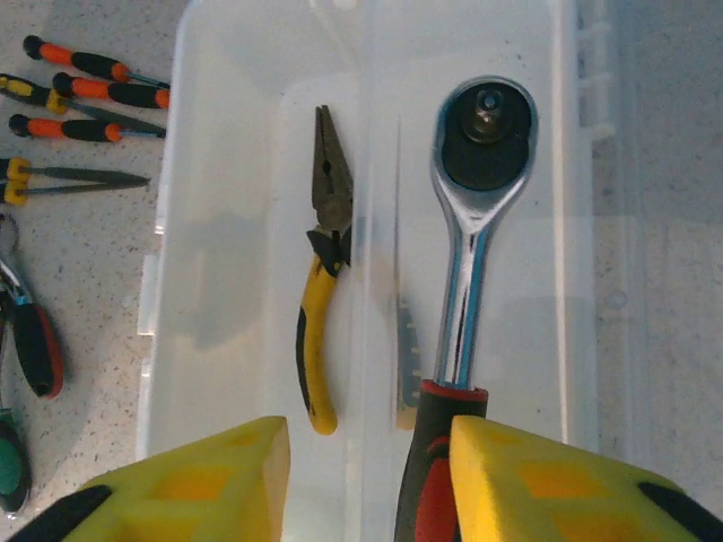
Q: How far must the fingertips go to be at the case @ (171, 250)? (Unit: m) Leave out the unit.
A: 0.125
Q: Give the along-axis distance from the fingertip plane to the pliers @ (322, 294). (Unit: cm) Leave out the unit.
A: 11.7
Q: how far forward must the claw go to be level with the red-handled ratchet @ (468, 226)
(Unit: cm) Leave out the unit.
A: 4.3
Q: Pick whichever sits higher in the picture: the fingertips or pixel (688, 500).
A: the fingertips
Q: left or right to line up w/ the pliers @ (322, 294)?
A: left
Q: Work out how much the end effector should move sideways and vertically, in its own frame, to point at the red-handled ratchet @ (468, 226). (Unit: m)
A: right 0.026 and up 0.032
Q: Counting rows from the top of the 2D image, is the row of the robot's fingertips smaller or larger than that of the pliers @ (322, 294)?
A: larger
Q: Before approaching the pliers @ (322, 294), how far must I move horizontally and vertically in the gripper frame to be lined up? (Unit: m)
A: left 0.021 and down 0.029
